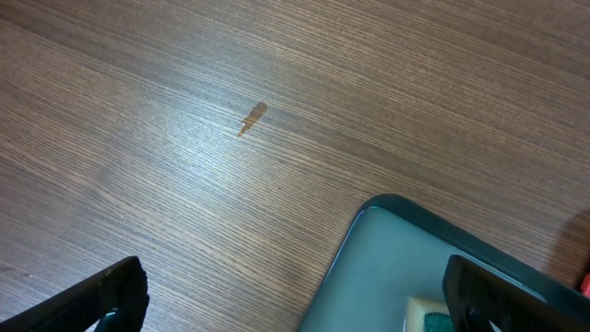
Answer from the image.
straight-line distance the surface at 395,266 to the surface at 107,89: 29cm
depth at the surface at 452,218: 24cm
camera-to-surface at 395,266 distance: 24cm
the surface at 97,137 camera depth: 25cm
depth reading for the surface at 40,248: 24cm
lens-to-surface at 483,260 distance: 23cm
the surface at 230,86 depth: 26cm
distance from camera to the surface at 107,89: 26cm
